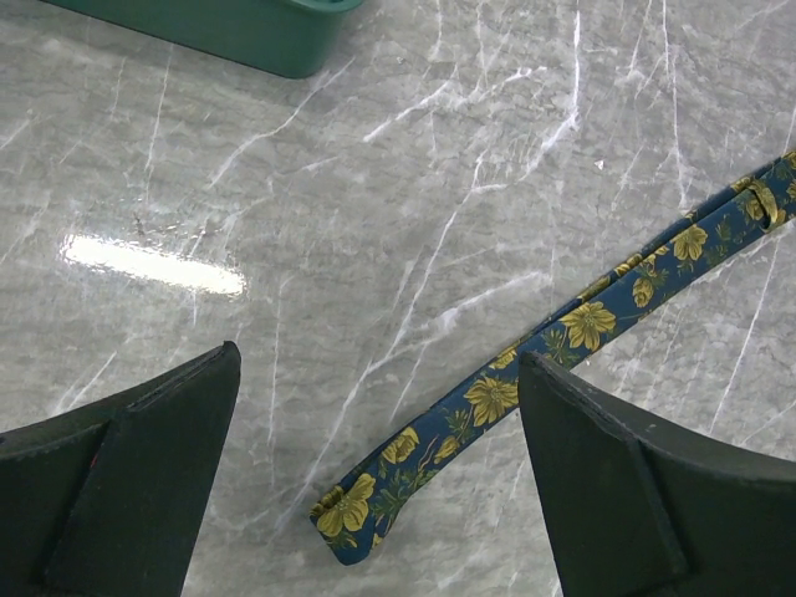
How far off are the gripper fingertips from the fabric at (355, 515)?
15.1 cm

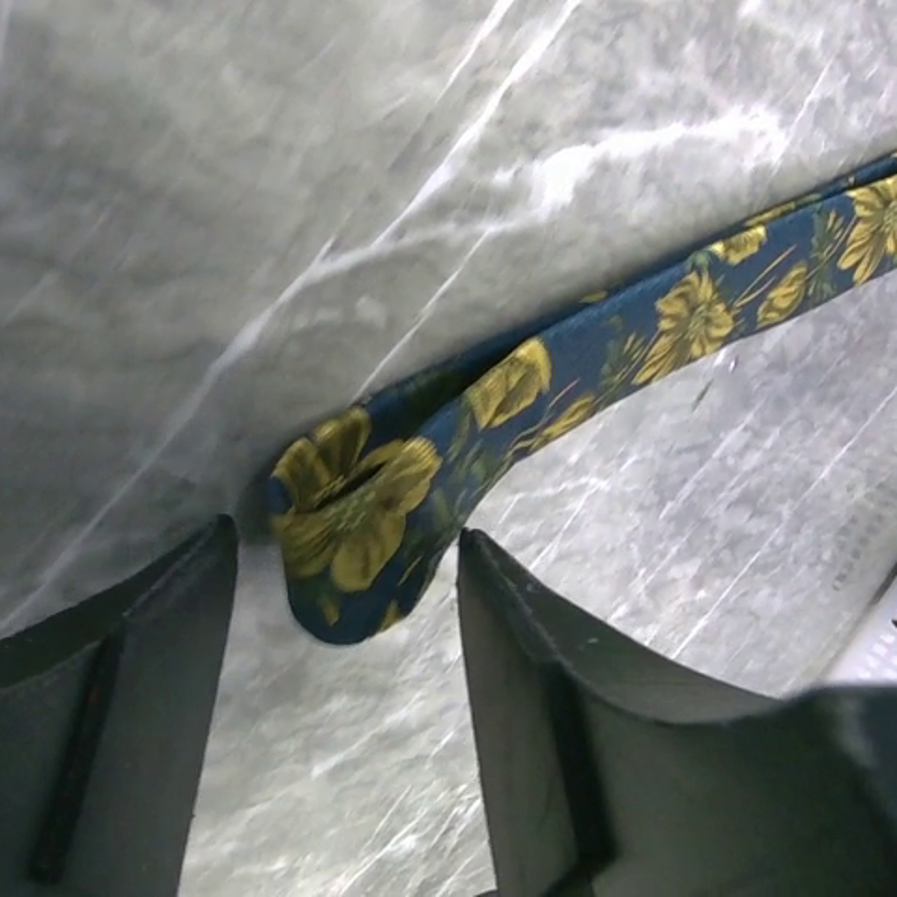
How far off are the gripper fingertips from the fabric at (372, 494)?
1.2 cm

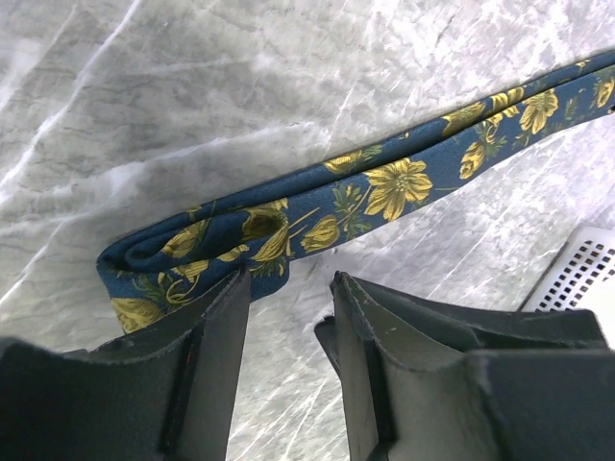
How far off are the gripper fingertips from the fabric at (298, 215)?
3.3 cm

